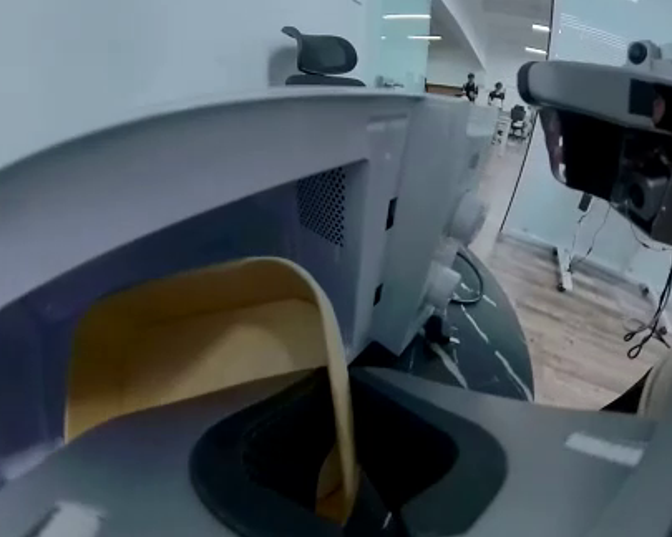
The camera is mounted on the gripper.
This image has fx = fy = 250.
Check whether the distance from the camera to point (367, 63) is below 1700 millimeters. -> Yes.
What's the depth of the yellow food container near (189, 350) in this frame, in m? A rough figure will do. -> 0.14
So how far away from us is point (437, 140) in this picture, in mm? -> 125
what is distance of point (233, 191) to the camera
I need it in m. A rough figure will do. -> 0.08
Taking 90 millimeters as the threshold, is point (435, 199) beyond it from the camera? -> Yes.
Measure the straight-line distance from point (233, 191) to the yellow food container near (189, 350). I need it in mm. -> 118
